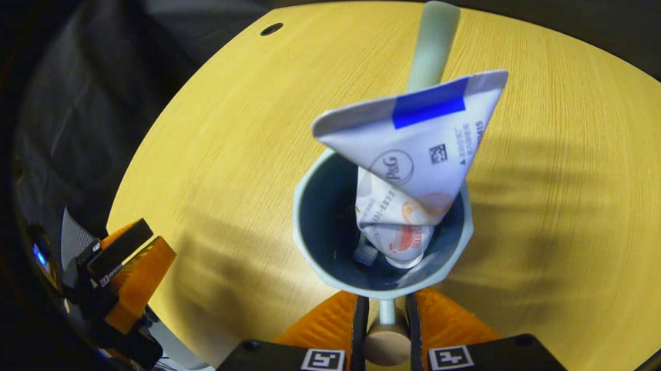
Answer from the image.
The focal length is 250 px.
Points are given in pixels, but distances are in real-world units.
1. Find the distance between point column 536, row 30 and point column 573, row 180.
about 309 millimetres
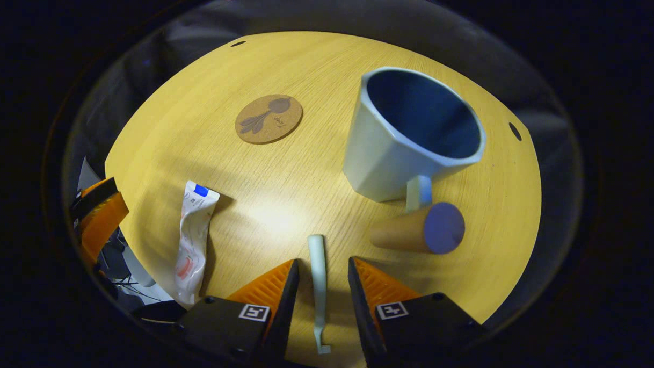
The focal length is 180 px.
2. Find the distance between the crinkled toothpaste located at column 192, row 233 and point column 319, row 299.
about 133 millimetres
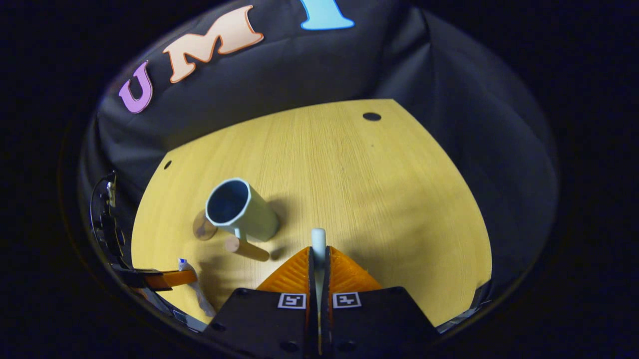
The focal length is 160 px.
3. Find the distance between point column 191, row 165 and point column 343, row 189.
about 497 millimetres
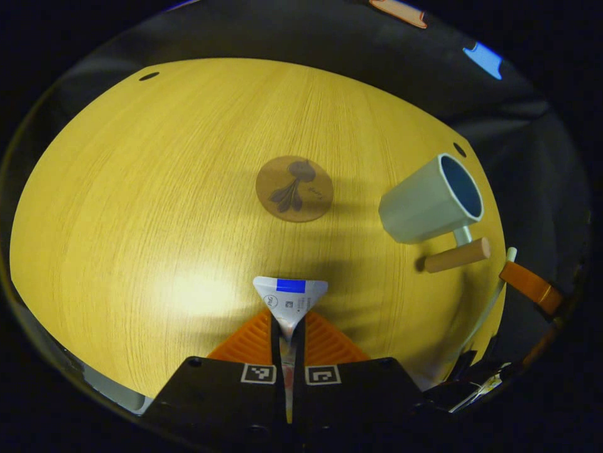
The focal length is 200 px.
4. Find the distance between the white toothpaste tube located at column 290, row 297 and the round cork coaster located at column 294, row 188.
about 122 millimetres
